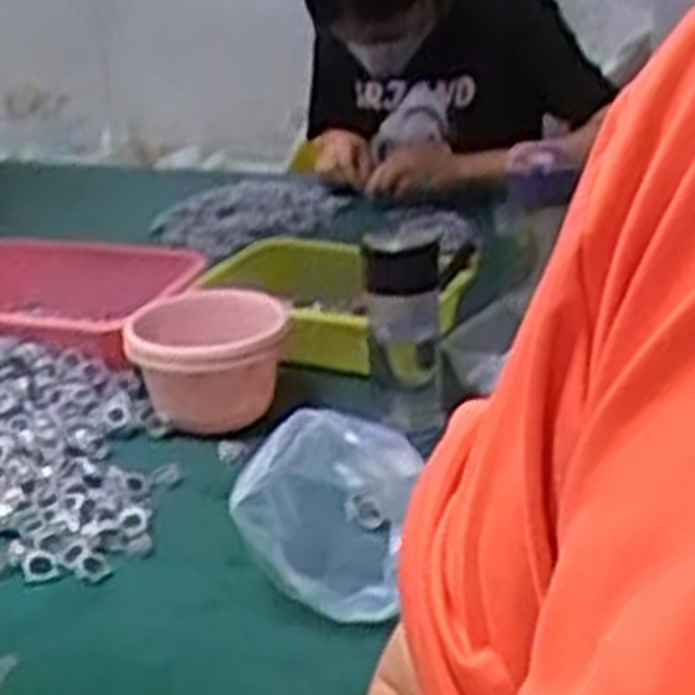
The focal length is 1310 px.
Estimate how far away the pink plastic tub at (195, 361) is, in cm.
106.9
